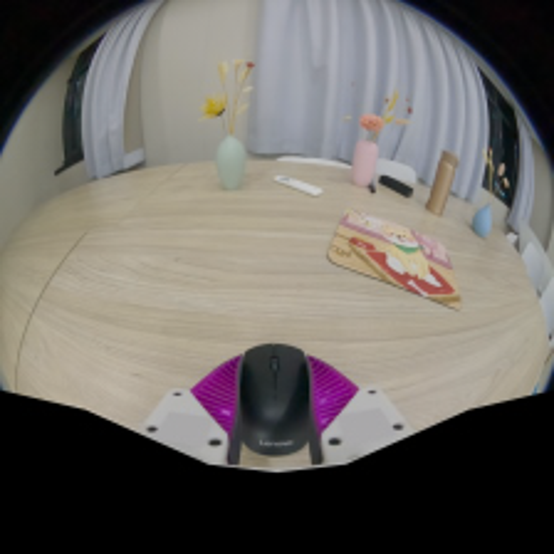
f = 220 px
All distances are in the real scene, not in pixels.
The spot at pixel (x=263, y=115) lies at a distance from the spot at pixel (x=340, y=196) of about 28.4 in.
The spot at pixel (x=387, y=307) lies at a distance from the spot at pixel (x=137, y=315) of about 12.6 in.
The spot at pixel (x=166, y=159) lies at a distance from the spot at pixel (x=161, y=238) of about 41.4 in.
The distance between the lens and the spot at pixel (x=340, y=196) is 20.0 in.
